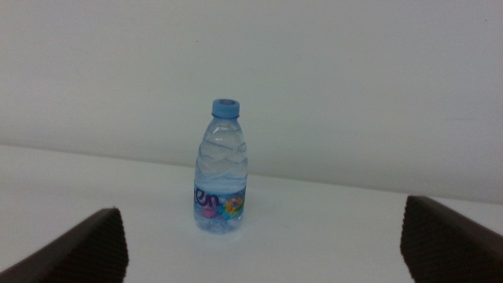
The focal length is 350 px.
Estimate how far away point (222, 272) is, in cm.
38.8
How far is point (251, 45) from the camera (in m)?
0.584
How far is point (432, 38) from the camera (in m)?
0.563
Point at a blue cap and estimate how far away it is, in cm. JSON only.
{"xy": [225, 106], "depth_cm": 39.4}
